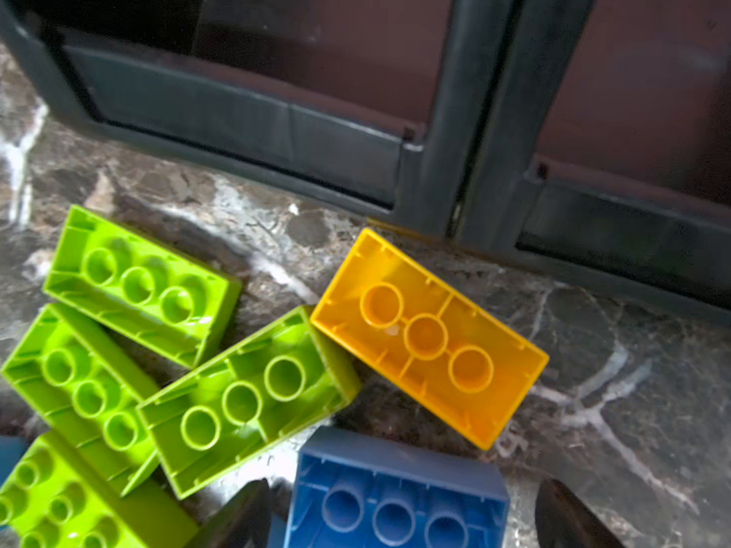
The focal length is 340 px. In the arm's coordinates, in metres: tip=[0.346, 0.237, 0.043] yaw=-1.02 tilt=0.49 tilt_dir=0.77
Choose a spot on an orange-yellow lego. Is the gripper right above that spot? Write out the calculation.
Orange-yellow lego: at (399, 317)
Spot straight below the gripper: (400, 483)
Offset right in the image: about 0.000 m
Offset up in the image: about 0.046 m
Image right, in the arm's axes = (cos(yaw), sin(yaw)) = (cos(-1.02), sin(-1.02)) = (0.523, -0.852)
Image up, in the arm's axes = (-sin(yaw), cos(yaw)) = (0.852, 0.523)
Move = offset right * image right + offset up * image up = 0.000 * (0.523, -0.852) + 0.046 * (0.852, 0.523) = (0.039, 0.024) m
Target = tip + move = (0.346, 0.237) + (0.039, 0.024) = (0.385, 0.261) m
Distance to move = sqrt(0.039^2 + 0.024^2) = 0.046 m
Lined up (within 0.02 m)? 0.046 >= 0.02, so no
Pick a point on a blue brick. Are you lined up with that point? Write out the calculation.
Blue brick: at (399, 513)
Spot straight below the gripper: (400, 483)
Offset right in the image: about -0.001 m
Offset up in the image: about -0.011 m
Image right, in the arm's axes = (cos(yaw), sin(yaw)) = (cos(-1.02), sin(-1.02)) = (0.523, -0.852)
Image up, in the arm's axes = (-sin(yaw), cos(yaw)) = (0.852, 0.523)
Move = offset right * image right + offset up * image up = -0.001 * (0.523, -0.852) + (-0.011) * (0.852, 0.523) = (-0.010, -0.005) m
Target = tip + move = (0.346, 0.237) + (-0.010, -0.005) = (0.336, 0.232) m
Distance to move = sqrt((-0.010)^2 + (-0.005)^2) = 0.011 m
Lined up (within 0.02 m)? 0.011 < 0.02, so yes
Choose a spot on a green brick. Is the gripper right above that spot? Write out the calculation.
Green brick: at (281, 378)
Spot straight below the gripper: (400, 483)
Offset right in the image: about -0.037 m
Offset up in the image: about 0.029 m
Image right, in the arm's axes = (cos(yaw), sin(yaw)) = (cos(-1.02), sin(-1.02)) = (0.523, -0.852)
Image up, in the arm's axes = (-sin(yaw), cos(yaw)) = (0.852, 0.523)
Move = offset right * image right + offset up * image up = -0.037 * (0.523, -0.852) + 0.029 * (0.852, 0.523) = (0.005, 0.047) m
Target = tip + move = (0.346, 0.237) + (0.005, 0.047) = (0.351, 0.284) m
Distance to move = sqrt(0.005^2 + 0.047^2) = 0.047 m
Lined up (within 0.02 m)? 0.047 >= 0.02, so no
